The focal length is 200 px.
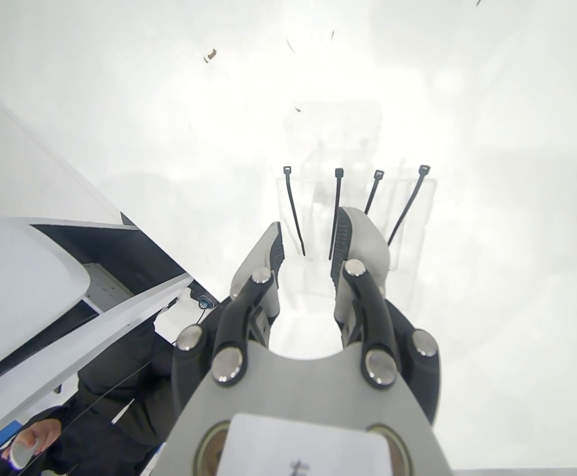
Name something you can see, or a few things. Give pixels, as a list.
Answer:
- clear holder (418,217)

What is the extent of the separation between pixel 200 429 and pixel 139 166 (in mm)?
241

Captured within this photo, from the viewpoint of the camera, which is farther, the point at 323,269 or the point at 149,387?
the point at 149,387

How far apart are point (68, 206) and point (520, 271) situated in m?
2.044

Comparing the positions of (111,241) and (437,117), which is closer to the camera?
(437,117)

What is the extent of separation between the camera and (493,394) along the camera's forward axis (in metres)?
0.201

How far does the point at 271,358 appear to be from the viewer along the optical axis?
60mm

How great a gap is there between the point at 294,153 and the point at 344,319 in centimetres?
12.6

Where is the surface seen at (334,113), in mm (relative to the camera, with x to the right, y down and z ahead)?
(20, -78, 143)

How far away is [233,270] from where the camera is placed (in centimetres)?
22.7

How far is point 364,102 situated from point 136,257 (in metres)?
0.651

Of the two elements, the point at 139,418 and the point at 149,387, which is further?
the point at 149,387

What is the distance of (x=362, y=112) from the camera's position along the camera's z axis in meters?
0.138

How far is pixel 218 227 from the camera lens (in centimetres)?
20.9

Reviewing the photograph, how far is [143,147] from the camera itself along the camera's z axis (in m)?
0.196

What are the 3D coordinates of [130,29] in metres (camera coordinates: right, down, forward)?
(-0.136, -0.151, 0.156)

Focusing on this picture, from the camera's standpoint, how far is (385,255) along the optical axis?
0.095m

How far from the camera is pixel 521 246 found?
5.74 inches
